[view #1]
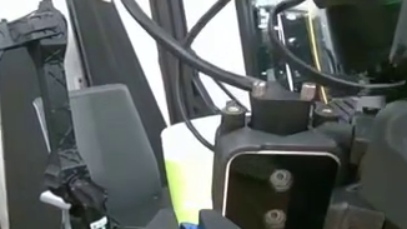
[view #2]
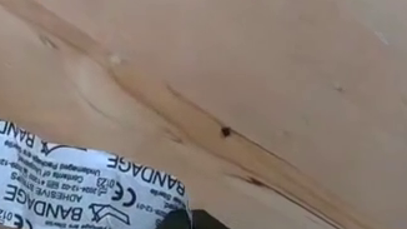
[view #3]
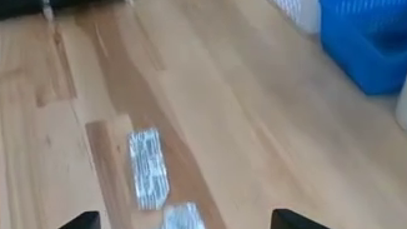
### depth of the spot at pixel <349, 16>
0.472 m

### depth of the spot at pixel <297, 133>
0.390 m

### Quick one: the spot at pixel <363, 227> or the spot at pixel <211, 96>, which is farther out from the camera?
the spot at pixel <211, 96>

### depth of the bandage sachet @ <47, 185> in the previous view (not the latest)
0.104 m

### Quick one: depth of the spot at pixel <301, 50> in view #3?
0.477 m

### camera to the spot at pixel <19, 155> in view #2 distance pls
0.102 m

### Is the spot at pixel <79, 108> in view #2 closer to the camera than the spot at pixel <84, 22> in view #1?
yes

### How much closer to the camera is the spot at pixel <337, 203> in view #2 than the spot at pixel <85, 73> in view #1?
2.167 m

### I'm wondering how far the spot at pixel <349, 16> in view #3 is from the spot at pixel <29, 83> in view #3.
0.357 m

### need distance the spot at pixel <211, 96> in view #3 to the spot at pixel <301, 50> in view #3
0.126 m

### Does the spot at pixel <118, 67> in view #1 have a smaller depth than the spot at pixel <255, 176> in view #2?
no

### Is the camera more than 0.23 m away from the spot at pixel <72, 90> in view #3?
yes

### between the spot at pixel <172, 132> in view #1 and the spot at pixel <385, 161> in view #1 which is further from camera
the spot at pixel <172, 132> in view #1

